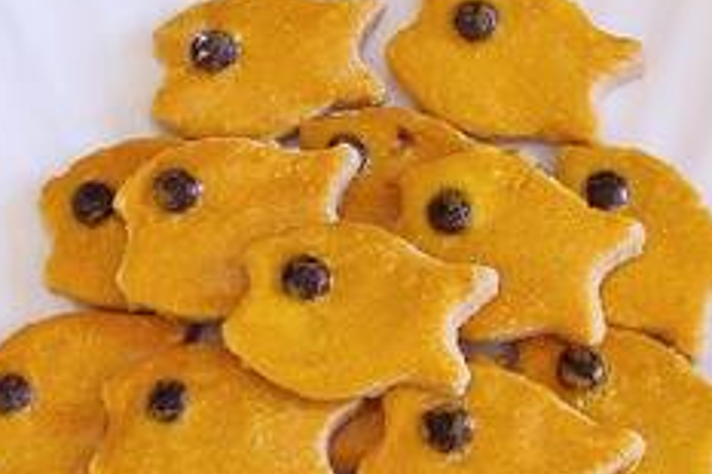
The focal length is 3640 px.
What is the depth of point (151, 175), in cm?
63.3
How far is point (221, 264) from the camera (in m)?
0.62
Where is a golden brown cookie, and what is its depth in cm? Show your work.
Position in the image: (352, 313)
Edges: (233, 310), (472, 316)
Size in the image = √((472 − 233)² + (316 − 310)²) = 239 px
True size ≈ 4.0 cm
Distance from the camera = focal length × true size ÷ size in the image = 3640 × 4.0 ÷ 239 = 60.9 cm
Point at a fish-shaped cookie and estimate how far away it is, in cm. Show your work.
Position in the image: (493, 469)
Edges: (362, 463), (637, 460)
Size in the image = √((637 − 362)² + (463 − 460)²) = 275 px
True size ≈ 4.6 cm
Distance from the camera = focal length × true size ÷ size in the image = 3640 × 4.6 ÷ 275 = 60.9 cm
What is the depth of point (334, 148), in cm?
63.9
